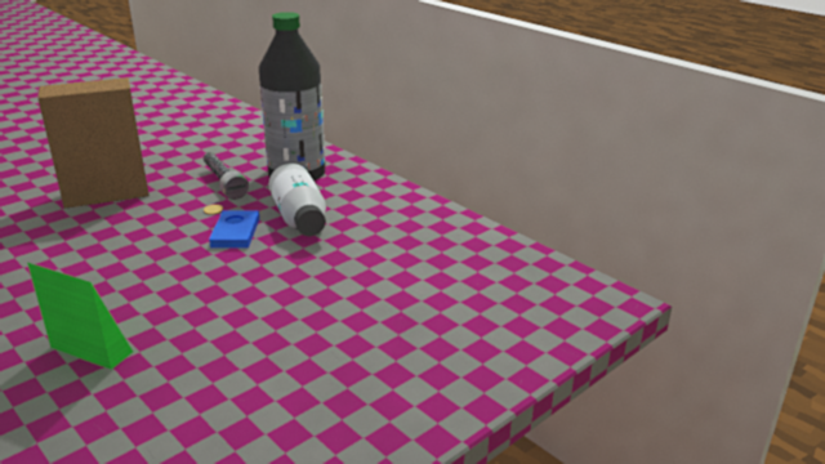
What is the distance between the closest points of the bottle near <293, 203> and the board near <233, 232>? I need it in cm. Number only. 2.0
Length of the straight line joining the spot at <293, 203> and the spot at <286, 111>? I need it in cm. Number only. 13.5
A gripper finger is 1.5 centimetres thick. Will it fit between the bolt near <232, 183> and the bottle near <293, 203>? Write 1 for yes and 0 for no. 1
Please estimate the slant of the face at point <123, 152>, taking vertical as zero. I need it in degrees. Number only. 0
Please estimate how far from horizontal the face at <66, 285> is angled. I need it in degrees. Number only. 90
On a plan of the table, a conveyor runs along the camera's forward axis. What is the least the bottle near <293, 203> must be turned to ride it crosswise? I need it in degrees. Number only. 70
